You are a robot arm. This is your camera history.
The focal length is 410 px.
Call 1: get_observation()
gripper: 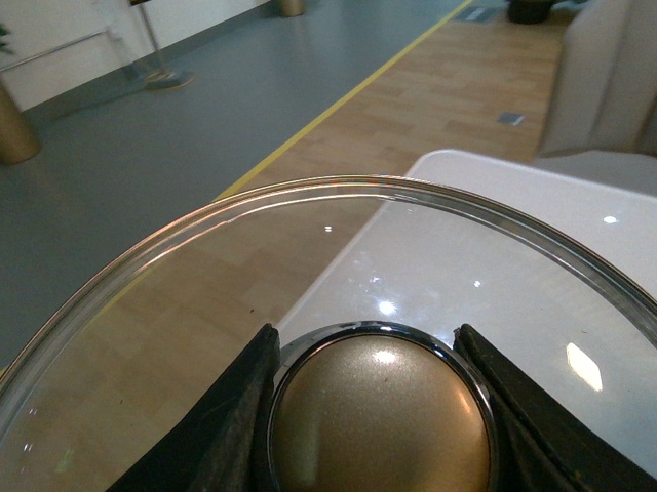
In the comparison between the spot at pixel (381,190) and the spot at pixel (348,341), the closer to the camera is the spot at pixel (348,341).
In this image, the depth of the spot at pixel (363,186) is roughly 18.0 centimeters.
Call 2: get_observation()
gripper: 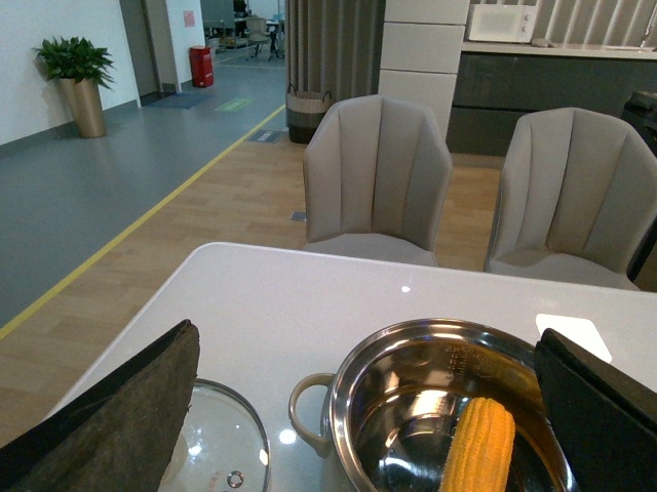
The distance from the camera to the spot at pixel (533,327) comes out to 66.4 centimeters.
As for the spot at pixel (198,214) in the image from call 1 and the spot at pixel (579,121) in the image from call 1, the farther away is the spot at pixel (579,121) in the image from call 1.
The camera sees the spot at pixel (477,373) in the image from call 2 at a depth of 42.2 centimeters.
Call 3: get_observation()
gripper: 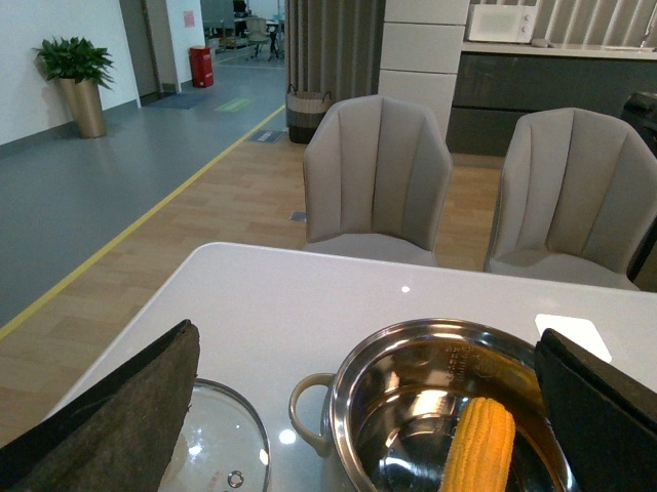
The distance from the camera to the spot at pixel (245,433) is 48.0 centimeters.
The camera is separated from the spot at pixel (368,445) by 41.1 centimeters.
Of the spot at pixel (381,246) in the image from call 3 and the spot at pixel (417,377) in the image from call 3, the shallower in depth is the spot at pixel (417,377) in the image from call 3.
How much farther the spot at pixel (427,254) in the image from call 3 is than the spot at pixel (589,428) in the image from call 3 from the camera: 131.4 centimeters.
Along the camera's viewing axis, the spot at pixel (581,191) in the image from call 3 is 130.6 centimeters out.
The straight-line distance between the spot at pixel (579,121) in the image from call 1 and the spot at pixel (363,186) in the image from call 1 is 114.2 centimeters.
